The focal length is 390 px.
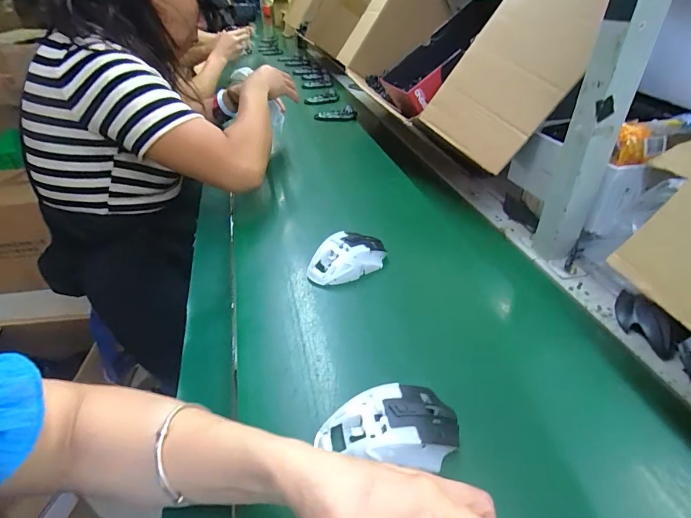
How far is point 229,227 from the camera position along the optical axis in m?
0.63

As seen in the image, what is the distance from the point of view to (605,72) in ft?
1.33

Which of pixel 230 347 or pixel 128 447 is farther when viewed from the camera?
pixel 230 347

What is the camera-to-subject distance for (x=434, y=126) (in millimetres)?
638

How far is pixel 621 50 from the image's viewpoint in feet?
1.27

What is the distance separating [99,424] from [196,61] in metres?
1.51

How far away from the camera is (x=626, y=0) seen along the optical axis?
14.65 inches

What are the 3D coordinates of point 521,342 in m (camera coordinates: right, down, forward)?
(0.202, 0.096, 0.450)

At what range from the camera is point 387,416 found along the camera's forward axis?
0.31m

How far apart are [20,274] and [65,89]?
1328 mm

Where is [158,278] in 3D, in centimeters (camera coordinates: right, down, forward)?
(-36.8, 3.9, 76.9)

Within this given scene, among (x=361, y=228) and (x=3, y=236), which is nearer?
(x=361, y=228)

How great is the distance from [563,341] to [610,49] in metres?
0.31

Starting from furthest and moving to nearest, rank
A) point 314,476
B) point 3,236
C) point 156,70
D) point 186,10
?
1. point 3,236
2. point 186,10
3. point 156,70
4. point 314,476

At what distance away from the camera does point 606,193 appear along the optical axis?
0.49 m

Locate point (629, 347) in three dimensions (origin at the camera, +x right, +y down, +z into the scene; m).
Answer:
(0.296, 0.093, 0.410)

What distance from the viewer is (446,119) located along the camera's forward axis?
24.72 inches

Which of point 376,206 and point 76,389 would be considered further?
point 376,206

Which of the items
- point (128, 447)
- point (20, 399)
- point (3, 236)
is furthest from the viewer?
point (3, 236)

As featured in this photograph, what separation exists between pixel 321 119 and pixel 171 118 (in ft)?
1.87

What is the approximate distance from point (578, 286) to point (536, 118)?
0.23m

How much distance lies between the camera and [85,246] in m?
0.75

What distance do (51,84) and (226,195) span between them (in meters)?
0.29
